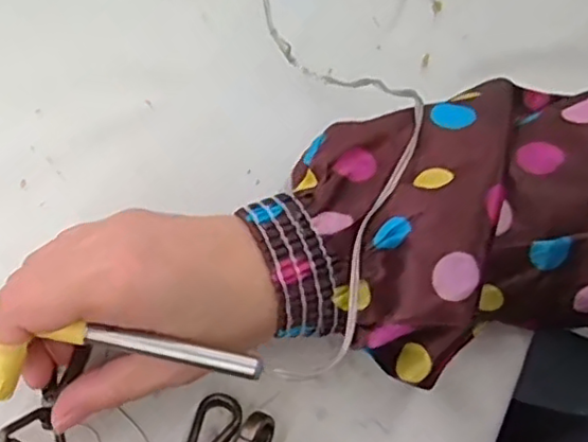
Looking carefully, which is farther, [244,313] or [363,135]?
[363,135]

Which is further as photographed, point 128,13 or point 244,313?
point 128,13

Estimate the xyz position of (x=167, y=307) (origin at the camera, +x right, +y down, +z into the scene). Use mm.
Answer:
(-46, 32, 242)

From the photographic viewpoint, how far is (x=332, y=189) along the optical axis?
279mm

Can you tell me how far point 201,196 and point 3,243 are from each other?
0.322 feet

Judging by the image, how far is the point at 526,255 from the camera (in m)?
0.276

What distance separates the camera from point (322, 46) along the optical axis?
0.377m

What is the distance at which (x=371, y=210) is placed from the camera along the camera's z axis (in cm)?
27.3

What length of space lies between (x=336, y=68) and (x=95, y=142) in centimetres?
13.3

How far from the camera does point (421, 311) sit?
0.824 ft

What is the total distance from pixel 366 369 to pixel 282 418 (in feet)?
0.143

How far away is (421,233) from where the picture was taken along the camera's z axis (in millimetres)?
258

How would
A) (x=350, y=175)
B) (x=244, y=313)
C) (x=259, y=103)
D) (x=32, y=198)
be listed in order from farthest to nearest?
(x=259, y=103) > (x=32, y=198) > (x=350, y=175) > (x=244, y=313)

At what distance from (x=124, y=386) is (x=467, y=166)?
0.516 feet

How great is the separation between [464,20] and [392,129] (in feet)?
0.453

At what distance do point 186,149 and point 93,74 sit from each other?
0.218 ft

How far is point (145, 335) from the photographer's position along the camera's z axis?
242 mm

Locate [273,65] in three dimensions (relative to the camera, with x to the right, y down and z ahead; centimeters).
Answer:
(-1.2, -7.9, 35.4)

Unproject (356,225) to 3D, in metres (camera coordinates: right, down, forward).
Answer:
(0.024, 0.002, 0.271)

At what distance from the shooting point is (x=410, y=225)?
0.857ft

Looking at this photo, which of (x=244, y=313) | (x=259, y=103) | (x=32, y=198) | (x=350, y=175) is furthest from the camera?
(x=259, y=103)

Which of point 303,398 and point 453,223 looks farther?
point 303,398

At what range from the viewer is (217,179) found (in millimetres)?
338
